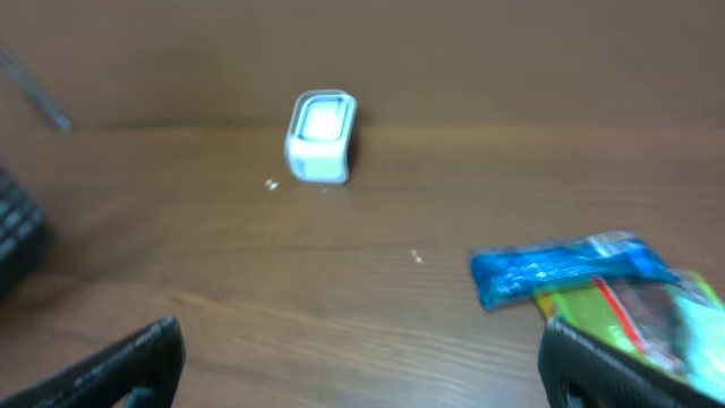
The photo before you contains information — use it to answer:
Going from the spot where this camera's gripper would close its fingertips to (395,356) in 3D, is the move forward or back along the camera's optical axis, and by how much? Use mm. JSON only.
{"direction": "forward", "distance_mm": 277}

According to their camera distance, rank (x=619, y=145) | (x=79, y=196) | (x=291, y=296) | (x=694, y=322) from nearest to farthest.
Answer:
1. (x=694, y=322)
2. (x=291, y=296)
3. (x=619, y=145)
4. (x=79, y=196)

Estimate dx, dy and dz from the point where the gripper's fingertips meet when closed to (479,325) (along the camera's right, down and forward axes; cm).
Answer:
(12.5, 9.3, 28.4)

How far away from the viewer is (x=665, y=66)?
0.489 m

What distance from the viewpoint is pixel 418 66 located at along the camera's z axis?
0.578 meters

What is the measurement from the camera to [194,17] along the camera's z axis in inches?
24.18

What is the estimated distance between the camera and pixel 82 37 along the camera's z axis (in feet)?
2.312

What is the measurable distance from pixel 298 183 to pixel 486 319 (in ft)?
1.143

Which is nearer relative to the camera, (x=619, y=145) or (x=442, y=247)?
(x=442, y=247)

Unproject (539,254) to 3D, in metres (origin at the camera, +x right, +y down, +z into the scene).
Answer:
(0.194, 0.056, 0.394)

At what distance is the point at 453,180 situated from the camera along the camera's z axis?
1.754ft

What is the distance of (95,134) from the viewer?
85.8 centimetres

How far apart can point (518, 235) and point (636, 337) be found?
157 mm

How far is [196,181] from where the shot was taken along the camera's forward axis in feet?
2.125

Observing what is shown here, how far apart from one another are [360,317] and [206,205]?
0.335 metres

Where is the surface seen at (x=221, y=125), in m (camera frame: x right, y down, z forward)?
(-0.291, -0.163, 0.774)

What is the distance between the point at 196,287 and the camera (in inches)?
18.99

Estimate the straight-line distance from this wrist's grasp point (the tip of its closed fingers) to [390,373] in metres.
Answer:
0.300

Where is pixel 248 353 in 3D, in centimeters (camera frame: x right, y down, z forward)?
(-12.2, 16.6, 40.3)

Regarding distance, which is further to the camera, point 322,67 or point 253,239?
point 322,67

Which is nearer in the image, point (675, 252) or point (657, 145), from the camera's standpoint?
point (675, 252)

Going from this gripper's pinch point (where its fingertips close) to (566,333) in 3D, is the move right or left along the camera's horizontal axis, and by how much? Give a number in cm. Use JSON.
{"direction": "right", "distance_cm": 4.7}

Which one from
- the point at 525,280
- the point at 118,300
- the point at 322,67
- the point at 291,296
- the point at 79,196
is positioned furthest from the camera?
the point at 79,196

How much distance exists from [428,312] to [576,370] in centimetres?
33.3

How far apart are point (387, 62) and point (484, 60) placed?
147 mm

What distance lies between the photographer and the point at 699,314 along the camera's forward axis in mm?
296

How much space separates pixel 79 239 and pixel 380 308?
51.7 centimetres
